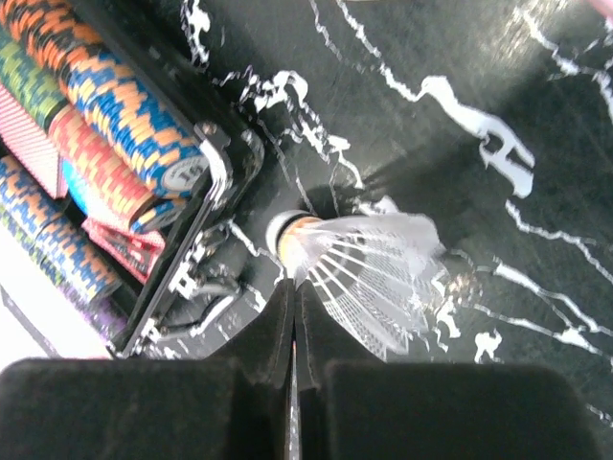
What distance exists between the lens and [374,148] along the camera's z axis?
16.6cm

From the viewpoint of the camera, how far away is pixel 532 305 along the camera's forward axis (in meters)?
0.159

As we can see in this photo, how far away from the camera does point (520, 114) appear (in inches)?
5.13

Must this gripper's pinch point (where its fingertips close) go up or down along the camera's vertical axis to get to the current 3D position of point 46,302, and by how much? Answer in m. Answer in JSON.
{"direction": "down", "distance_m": 0.071}

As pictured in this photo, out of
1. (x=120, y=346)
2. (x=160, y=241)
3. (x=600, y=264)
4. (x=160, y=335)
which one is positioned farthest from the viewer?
(x=120, y=346)

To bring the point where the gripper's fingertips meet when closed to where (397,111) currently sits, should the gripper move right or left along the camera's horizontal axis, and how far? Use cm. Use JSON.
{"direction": "right", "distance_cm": 3.7}

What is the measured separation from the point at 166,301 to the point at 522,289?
0.734 feet

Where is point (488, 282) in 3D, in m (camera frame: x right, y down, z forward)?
(0.072, 0.021, 0.165)

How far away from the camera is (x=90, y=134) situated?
0.212 meters

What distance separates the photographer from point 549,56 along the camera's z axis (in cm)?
11.9

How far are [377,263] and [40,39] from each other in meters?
0.182

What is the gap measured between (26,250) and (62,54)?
24.4 cm

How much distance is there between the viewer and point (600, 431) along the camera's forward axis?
0.554 feet

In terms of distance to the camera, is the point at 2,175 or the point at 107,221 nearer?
the point at 107,221

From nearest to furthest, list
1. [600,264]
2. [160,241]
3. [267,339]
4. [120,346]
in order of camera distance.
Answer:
[267,339]
[600,264]
[160,241]
[120,346]

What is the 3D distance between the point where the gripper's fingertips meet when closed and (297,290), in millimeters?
18

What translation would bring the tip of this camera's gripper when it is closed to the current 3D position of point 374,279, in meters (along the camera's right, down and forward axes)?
(0.032, -0.001, 0.021)

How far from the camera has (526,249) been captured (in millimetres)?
150

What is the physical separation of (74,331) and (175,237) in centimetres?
40.2

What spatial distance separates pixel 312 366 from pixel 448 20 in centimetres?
11.4

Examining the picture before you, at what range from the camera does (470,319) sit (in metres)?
0.179

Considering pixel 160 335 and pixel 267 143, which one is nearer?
pixel 267 143

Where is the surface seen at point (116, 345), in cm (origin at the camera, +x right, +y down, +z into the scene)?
(-16.4, 10.0, 35.2)

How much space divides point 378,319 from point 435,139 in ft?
0.240

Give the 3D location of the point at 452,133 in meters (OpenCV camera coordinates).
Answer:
(0.051, -0.034, 0.146)

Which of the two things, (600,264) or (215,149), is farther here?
(215,149)

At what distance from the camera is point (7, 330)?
2.741ft
